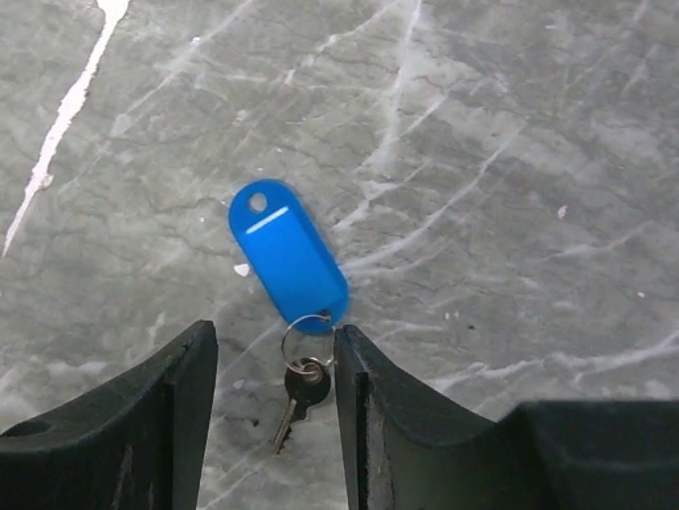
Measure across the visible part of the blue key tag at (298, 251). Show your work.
Physical size ≈ 2.2 cm
Edges: (258, 275), (321, 238)
Size in pixels = √((321 − 258)² + (275 − 238)²) = 73 px
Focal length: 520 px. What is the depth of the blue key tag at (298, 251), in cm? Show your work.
Distance from the camera = focal length × physical size / size in pixels = 520 × 2.2 / 73 = 15.7 cm
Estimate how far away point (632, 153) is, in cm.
15.4
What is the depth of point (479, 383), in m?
0.16
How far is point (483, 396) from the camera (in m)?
0.16
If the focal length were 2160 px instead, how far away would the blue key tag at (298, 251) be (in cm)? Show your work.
Distance from the camera = focal length × physical size / size in pixels = 2160 × 2.2 / 73 = 65.1 cm
